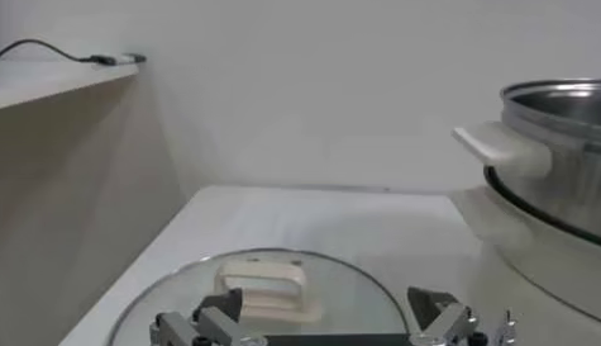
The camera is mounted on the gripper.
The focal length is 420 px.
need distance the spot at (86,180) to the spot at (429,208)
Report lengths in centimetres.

61.8

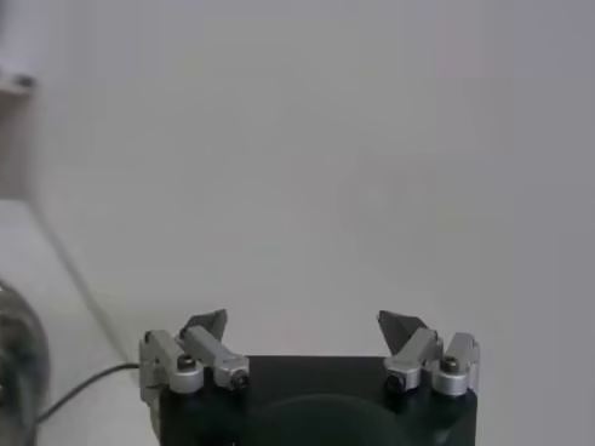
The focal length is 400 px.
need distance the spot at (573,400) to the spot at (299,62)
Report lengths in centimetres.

35.0

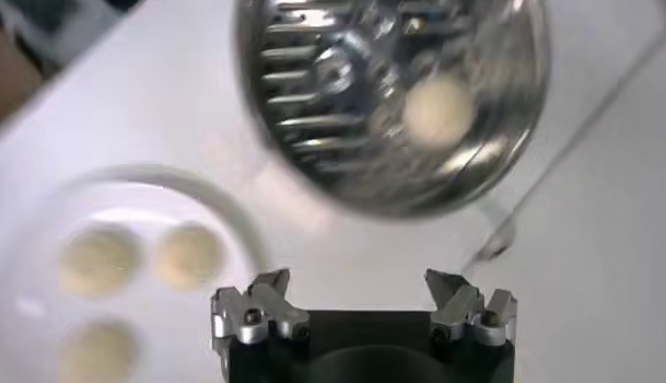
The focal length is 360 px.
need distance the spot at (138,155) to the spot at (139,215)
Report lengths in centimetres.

7.7

